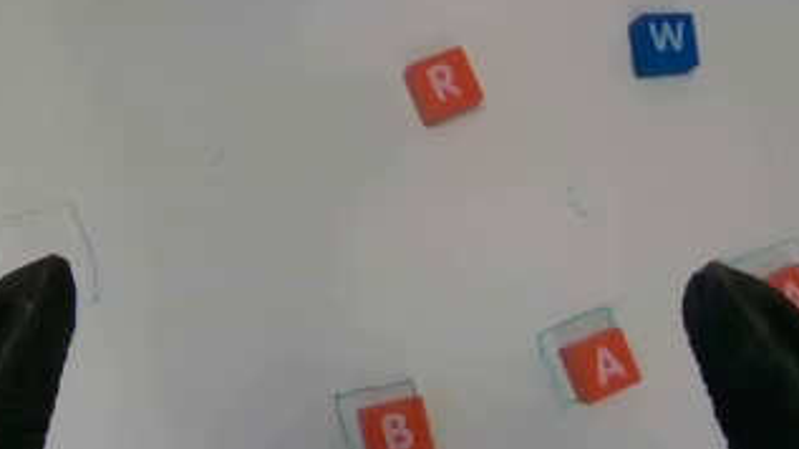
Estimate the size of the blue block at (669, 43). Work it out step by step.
Actual size: about 3.4 cm
Endpoints: (631, 48), (696, 40)
Apparent size = sqrt((696 - 631)^2 + (48 - 40)^2) = 65 px
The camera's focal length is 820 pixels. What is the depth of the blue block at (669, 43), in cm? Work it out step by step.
Depth = focal length * actual size / apparent size = 820 * 3.4 / 65 = 42.9 cm
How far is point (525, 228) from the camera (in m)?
0.42
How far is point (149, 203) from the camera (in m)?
0.39
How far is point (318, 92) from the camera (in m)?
0.41
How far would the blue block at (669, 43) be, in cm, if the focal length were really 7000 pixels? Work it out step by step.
Depth = focal length * actual size / apparent size = 7000 * 3.4 / 65 = 366.2 cm
